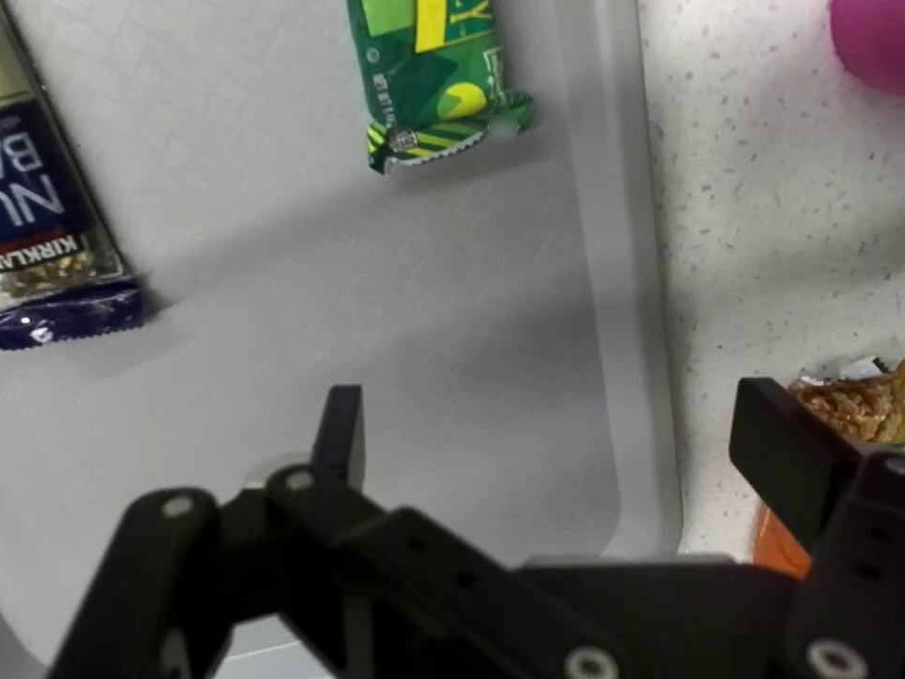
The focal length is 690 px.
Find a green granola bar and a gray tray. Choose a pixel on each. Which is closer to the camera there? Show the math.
Green granola bar: pixel (432, 59), depth ≈ 18.9 cm
Gray tray: pixel (448, 284), depth ≈ 24.2 cm
Comparison: 18.9 < 24.2
Closer to the camera: green granola bar
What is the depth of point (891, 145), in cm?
23.4
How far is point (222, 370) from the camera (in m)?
0.25
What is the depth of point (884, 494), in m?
0.10
